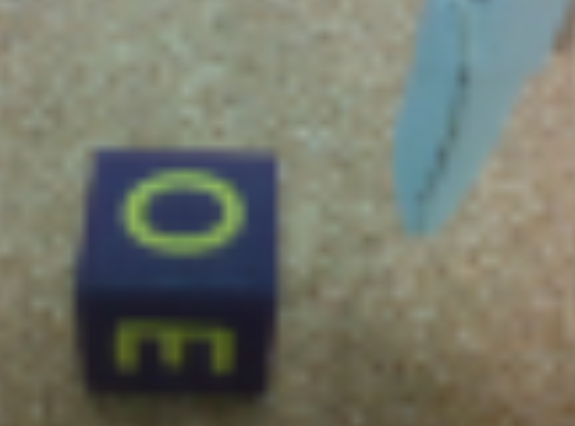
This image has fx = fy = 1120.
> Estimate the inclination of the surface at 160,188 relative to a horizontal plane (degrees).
2
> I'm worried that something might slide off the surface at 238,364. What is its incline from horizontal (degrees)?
89
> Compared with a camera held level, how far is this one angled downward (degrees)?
48
